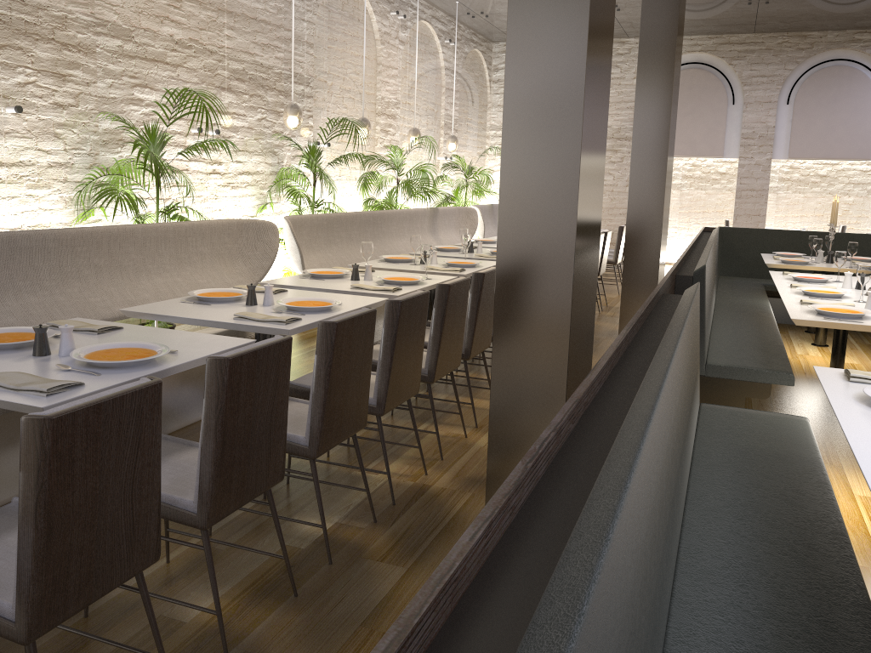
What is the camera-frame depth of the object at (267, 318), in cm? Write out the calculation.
Opposite edges: (233, 315), (298, 320)
True size across the view ≈ 29.6 cm
Size in the image = √((298 − 233)² + (320 − 315)²) = 65 px
Focal length ≈ 750 px
Depth = focal length × true size ÷ size in the image = 750 × 29.6 ÷ 65 = 341.5 cm
